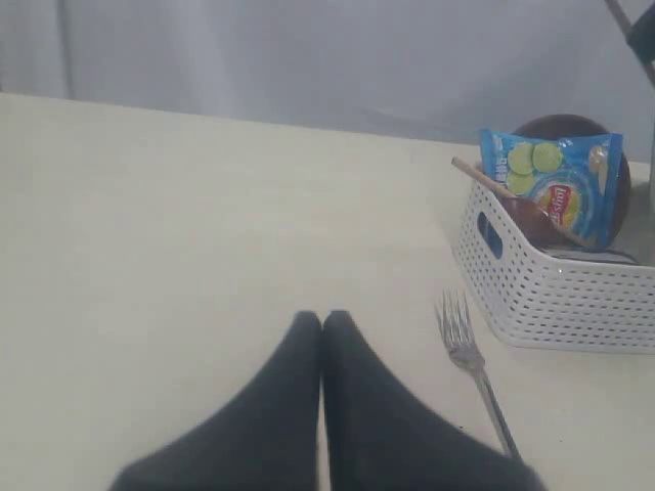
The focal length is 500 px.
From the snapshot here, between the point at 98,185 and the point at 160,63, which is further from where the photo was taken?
the point at 160,63

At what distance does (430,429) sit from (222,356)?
0.974 ft

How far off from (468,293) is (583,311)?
95mm

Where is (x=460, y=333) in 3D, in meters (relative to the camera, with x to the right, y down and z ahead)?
(0.105, 0.087, 0.394)

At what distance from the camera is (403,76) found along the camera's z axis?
72.7 centimetres

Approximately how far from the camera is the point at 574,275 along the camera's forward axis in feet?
1.133

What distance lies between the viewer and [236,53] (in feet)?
2.294

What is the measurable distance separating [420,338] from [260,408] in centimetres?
32.8

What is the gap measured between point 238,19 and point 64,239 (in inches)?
15.58

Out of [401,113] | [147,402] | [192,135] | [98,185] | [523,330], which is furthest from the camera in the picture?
[401,113]

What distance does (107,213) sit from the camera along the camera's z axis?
46.1cm

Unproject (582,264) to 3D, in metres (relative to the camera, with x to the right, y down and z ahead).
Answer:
(0.170, 0.028, 0.336)

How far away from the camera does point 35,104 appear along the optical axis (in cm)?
62.4

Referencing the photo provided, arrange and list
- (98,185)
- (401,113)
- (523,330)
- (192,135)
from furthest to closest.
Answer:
(401,113) > (192,135) > (98,185) > (523,330)

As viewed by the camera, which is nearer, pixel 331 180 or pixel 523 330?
pixel 523 330

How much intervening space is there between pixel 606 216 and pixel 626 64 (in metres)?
0.445

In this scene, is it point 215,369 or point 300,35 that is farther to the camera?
point 300,35

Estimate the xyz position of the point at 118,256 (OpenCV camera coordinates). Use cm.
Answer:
(-17.0, 2.7, 41.5)

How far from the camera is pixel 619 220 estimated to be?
0.416 metres

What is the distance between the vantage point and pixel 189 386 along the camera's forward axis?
32.2cm

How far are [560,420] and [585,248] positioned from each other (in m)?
0.135

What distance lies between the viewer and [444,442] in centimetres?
6.3

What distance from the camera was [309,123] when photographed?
0.762m
